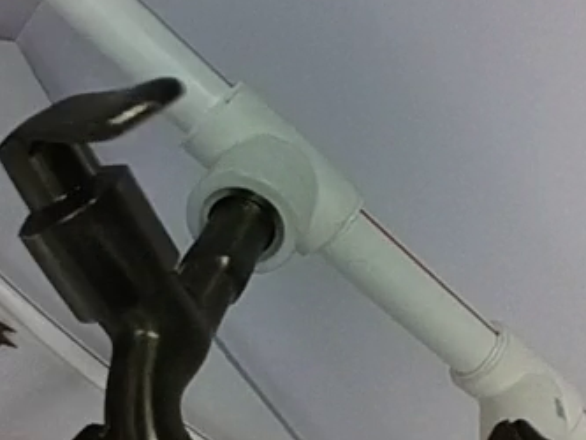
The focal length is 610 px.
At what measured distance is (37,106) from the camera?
0.762 metres

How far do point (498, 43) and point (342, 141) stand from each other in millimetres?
199

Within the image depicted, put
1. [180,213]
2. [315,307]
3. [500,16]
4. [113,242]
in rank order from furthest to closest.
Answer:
[180,213], [315,307], [500,16], [113,242]

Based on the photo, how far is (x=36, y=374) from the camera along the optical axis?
20.58 inches

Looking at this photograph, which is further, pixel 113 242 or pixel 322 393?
pixel 322 393

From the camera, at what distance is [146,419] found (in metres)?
0.119

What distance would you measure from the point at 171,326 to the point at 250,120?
9.6 cm

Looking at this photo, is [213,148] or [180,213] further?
[180,213]

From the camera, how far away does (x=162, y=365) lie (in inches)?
5.04

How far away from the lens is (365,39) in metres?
0.625

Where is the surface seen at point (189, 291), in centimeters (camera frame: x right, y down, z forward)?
(-2.6, 1.8, 14.9)

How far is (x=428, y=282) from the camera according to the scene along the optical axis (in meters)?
0.233

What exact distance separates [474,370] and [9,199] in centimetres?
56.1

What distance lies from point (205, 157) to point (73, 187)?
89mm

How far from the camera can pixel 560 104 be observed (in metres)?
0.559

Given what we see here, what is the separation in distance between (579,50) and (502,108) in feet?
0.331

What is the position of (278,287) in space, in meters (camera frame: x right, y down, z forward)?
(-0.017, 0.081, 0.717)

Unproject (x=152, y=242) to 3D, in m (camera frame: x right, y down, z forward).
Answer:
(-0.032, 0.005, 0.135)

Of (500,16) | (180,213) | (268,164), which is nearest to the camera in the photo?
(268,164)

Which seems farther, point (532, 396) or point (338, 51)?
point (338, 51)

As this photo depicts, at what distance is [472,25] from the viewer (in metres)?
0.579

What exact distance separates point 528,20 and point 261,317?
1.503ft

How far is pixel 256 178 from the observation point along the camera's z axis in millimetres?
192
